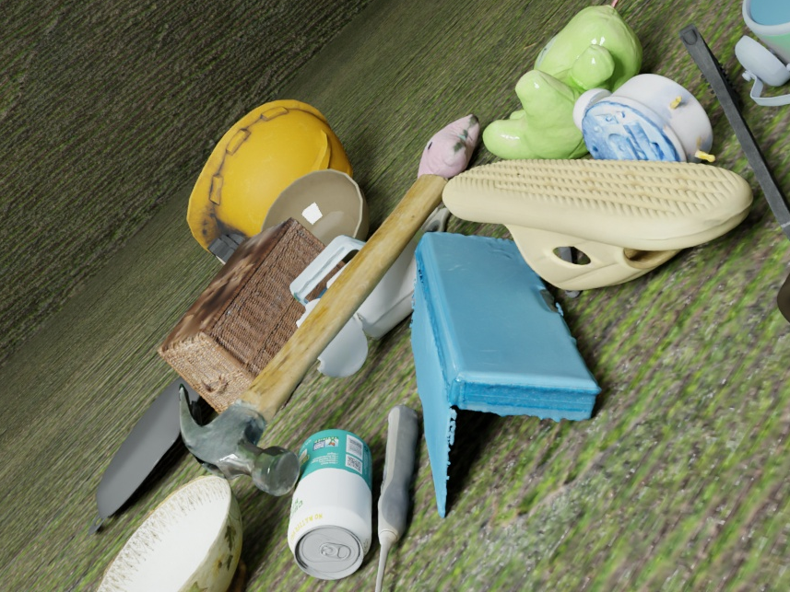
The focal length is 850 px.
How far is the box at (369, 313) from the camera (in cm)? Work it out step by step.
Opposite edges: (415, 247), (318, 357)
Actual size: about 13.3 cm
Size in pixels = sqrt((415 - 318)^2 + (357 - 247)^2) = 147 px
Distance from the camera = focal length * actual size / size in pixels = 850 * 13.3 / 147 = 76.9 cm
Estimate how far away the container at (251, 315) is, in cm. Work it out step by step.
Opposite edges: (313, 234), (189, 385)
Actual size: about 21.0 cm
Size in pixels = sqrt((313 - 189)^2 + (385 - 234)^2) = 195 px
Distance from the camera = focal length * actual size / size in pixels = 850 * 21.0 / 195 = 91.5 cm
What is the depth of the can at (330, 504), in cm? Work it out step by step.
Opposite edges: (330, 429), (329, 579)
Actual size: about 10.4 cm
Size in pixels = sqrt((330 - 329)^2 + (579 - 429)^2) = 150 px
Distance from the camera = focal length * actual size / size in pixels = 850 * 10.4 / 150 = 58.9 cm
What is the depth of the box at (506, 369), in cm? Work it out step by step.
Opposite edges: (508, 240), (442, 516)
Actual size: about 20.5 cm
Size in pixels = sqrt((508 - 442)^2 + (516 - 240)^2) = 284 px
Distance from the camera = focal length * actual size / size in pixels = 850 * 20.5 / 284 = 61.4 cm
